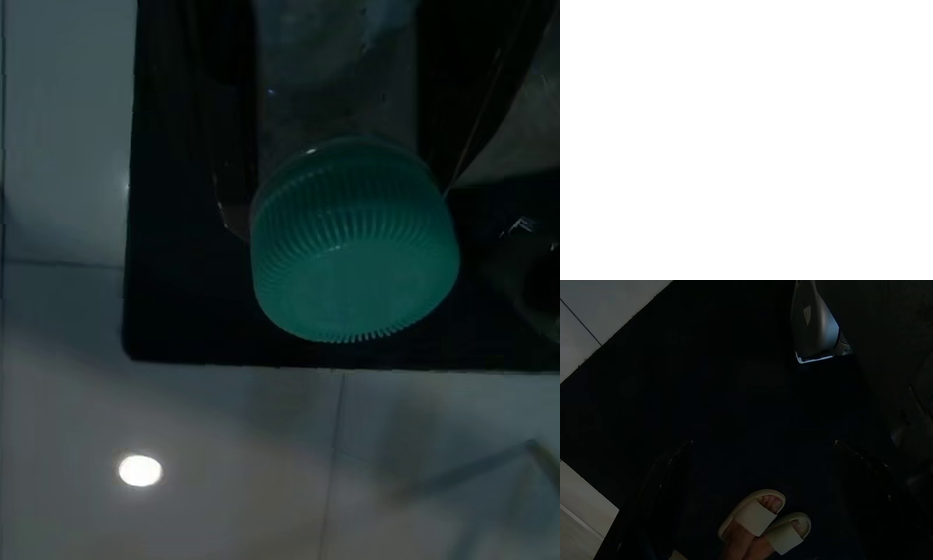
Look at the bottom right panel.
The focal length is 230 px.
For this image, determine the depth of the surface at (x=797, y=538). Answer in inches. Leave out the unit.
24
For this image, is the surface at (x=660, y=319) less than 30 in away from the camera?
yes
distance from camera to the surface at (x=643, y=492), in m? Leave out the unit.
0.07
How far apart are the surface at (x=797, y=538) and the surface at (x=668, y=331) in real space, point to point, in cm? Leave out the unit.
58
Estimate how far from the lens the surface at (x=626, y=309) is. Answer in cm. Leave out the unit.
45
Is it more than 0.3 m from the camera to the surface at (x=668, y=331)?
yes
